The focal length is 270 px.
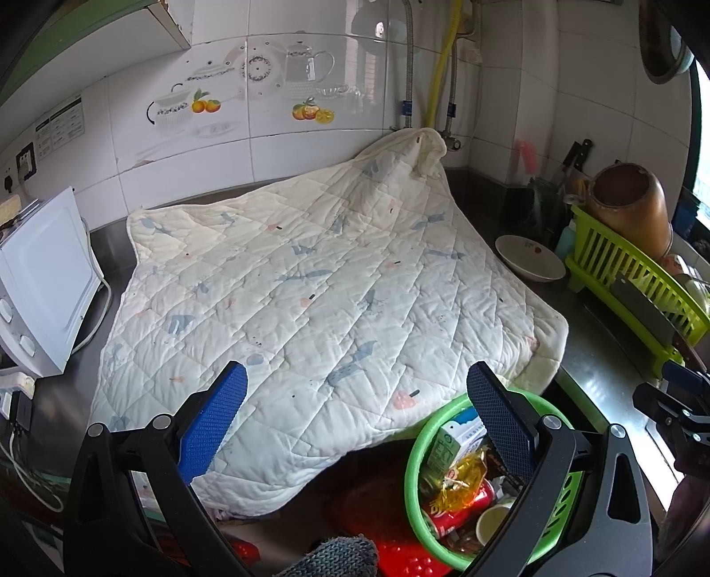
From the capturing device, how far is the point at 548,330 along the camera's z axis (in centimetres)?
36.1

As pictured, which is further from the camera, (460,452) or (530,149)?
(530,149)

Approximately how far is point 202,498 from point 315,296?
13.57 inches

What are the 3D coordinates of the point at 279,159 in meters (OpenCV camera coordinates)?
(-0.178, -0.293, 0.563)

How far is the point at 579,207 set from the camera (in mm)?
427

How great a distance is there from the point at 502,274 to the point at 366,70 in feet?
1.84

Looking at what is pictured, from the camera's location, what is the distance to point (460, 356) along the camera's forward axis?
345mm

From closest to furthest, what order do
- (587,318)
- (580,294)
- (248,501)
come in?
1. (248,501)
2. (587,318)
3. (580,294)

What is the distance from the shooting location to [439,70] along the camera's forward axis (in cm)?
49.4

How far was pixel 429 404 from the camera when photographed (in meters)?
0.30

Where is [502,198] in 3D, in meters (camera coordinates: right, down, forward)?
(0.413, -0.253, 0.676)

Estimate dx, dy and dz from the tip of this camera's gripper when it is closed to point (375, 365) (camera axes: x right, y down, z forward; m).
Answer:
(0.022, 0.064, 0.202)

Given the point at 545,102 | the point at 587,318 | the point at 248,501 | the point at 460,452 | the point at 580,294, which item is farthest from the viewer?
the point at 545,102

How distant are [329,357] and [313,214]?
37.8 centimetres

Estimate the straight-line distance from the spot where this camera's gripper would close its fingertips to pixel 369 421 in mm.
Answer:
186

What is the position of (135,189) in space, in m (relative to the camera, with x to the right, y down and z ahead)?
(-0.503, -0.221, 0.439)

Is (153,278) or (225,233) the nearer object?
(153,278)

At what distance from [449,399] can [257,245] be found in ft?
1.54

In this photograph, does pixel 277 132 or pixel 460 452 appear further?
pixel 277 132

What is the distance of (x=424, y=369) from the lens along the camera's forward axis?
326mm

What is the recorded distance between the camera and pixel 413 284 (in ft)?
1.54

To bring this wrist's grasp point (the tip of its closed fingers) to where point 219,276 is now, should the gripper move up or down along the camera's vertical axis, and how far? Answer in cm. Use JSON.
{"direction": "up", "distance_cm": 5.4}

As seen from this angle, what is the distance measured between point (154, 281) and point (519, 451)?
0.60m

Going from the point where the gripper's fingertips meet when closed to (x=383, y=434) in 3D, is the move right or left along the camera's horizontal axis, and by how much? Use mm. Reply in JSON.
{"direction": "right", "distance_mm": 30}

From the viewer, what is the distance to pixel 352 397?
29.7 cm

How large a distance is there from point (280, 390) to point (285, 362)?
4.2 centimetres

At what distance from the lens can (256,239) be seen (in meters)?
0.57
